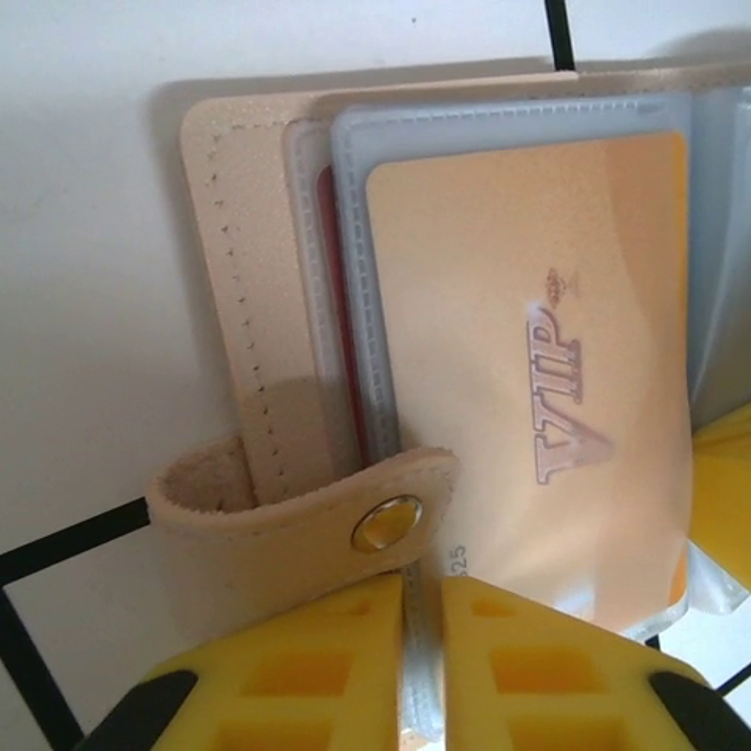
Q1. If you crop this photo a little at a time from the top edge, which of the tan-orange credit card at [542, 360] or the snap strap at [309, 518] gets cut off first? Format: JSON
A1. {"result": "the tan-orange credit card"}

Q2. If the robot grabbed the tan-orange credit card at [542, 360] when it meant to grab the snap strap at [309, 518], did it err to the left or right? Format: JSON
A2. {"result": "right"}

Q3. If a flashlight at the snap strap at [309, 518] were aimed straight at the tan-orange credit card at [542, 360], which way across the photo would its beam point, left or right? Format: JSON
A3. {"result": "right"}

